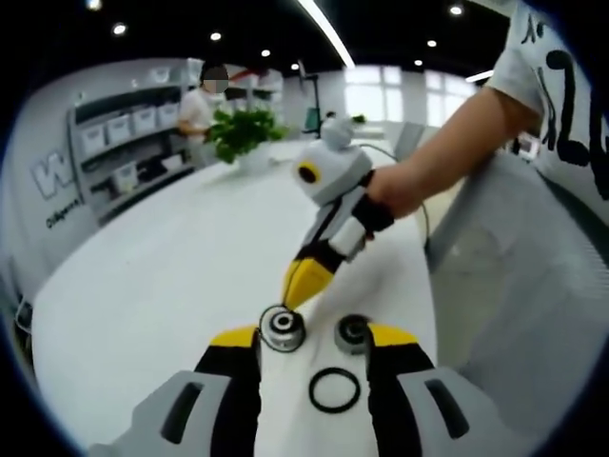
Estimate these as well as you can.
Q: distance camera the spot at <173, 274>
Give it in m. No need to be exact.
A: 0.29 meters
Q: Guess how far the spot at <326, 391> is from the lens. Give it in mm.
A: 139 millimeters
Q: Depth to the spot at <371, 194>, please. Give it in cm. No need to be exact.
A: 20 centimeters
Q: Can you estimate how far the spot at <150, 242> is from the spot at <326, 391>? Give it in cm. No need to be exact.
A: 50 centimeters
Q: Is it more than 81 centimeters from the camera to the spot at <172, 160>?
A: Yes
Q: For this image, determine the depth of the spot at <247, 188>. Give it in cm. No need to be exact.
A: 65 centimeters
